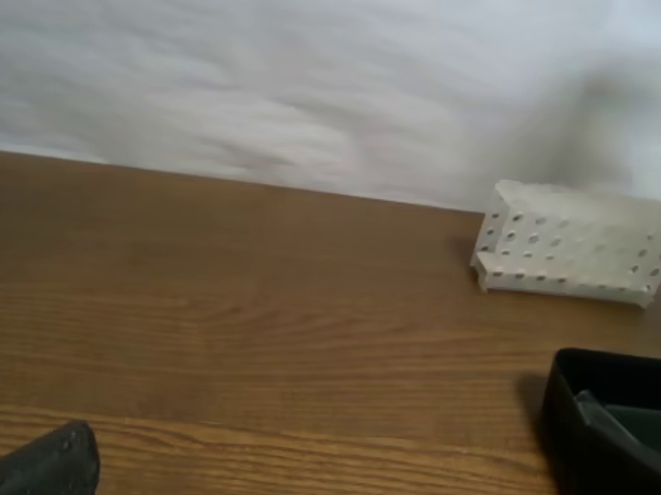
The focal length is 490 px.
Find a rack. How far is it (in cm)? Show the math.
Location: (569, 246)
Edges: (575, 297), (586, 190)
Size in pixels = sqrt((586 - 575)**2 + (297 - 190)**2) = 108 px
Real size ~ 10.6 cm
Distance from the camera = focal length * real size / size in pixels = 490 * 10.6 / 108 = 48.1 cm
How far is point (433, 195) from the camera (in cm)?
63.4
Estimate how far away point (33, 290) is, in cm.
39.4
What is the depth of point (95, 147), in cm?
61.3
